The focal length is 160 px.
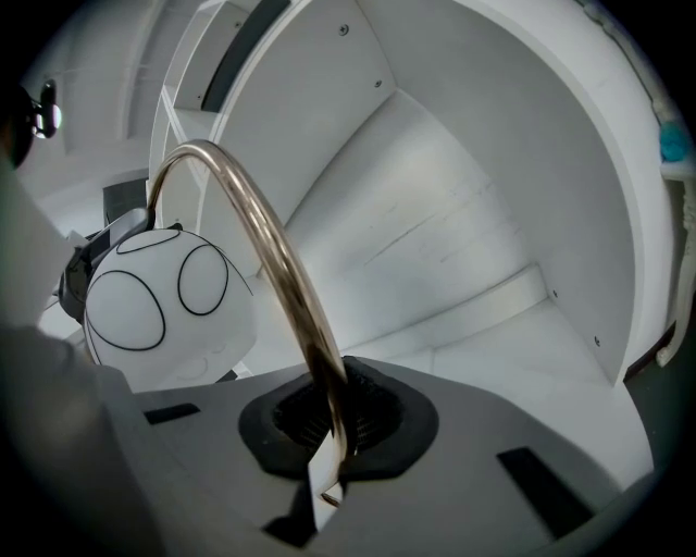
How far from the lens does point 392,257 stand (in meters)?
0.36

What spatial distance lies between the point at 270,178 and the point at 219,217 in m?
0.11

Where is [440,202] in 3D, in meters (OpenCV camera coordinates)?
(0.177, -0.139, 0.275)

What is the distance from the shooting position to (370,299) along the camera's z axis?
427 mm

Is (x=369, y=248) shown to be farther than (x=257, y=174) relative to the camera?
Yes

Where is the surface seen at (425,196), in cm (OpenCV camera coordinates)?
(15.0, -15.4, 28.4)

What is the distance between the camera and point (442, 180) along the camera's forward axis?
25.8 cm

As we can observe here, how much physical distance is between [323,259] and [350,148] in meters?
0.28

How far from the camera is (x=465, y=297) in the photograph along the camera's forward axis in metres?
0.31

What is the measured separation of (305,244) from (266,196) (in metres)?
0.18

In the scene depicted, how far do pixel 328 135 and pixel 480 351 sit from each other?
1.699 ft

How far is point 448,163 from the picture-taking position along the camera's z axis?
0.24m

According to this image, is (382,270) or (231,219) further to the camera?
(382,270)

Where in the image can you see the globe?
(161, 308)

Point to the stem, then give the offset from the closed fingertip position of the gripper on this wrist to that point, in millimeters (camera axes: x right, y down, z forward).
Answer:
(264,244), offset (-29, -66, -42)

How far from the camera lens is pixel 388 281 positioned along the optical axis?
1.264 ft

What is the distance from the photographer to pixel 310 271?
0.48 m

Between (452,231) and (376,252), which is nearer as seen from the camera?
(452,231)

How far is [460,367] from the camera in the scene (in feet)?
0.90
